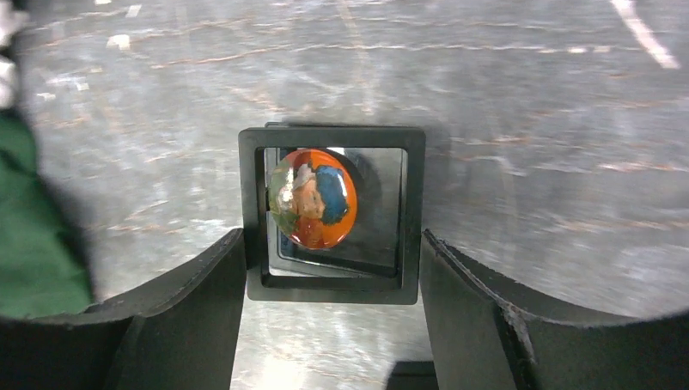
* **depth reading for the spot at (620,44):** 12.4 centimeters
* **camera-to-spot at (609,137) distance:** 13.0 centimeters
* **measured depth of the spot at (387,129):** 13.4 centimeters
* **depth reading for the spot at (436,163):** 15.2 centimeters
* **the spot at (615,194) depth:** 13.3 centimeters
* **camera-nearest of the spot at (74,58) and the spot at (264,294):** The spot at (264,294)
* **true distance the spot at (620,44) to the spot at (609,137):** 3.1 centimeters
